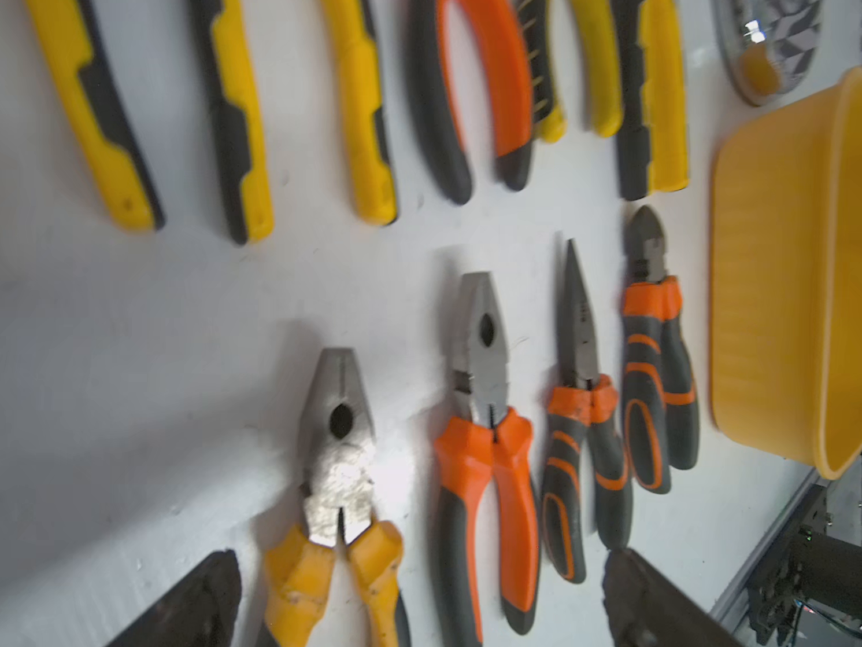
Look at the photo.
If someone pokes the left side of the removed pliers @ (336,425) from the camera's perspective, does it slide farther or closer with respect to the orange-handled pliers @ (482,447)?
(A) closer (B) farther
A
Sliding the removed pliers @ (336,425) straight sideways in the image until it meets the orange-handled pliers @ (482,447), which direction would it travel: left or right?
(A) left (B) right
B
